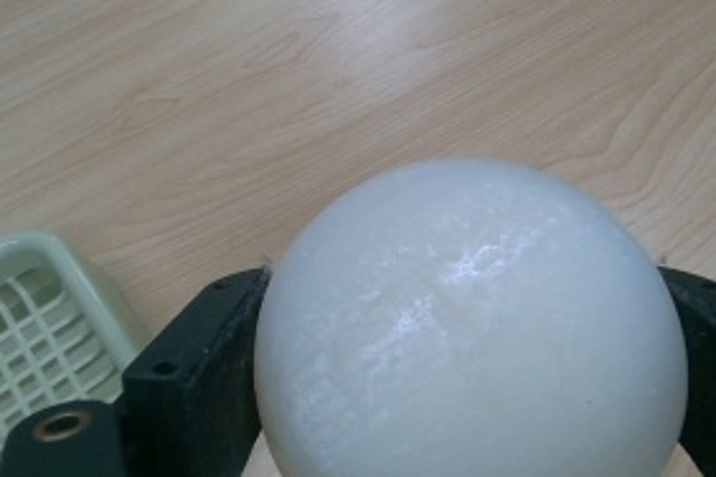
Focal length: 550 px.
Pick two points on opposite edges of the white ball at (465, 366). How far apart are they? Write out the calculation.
True span: about 6.0 cm
Opposite edges: (257, 366), (684, 366)
Span in the image = 684 - 257 = 427 px
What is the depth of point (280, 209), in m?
0.244
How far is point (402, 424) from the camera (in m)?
0.068
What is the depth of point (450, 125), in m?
0.263
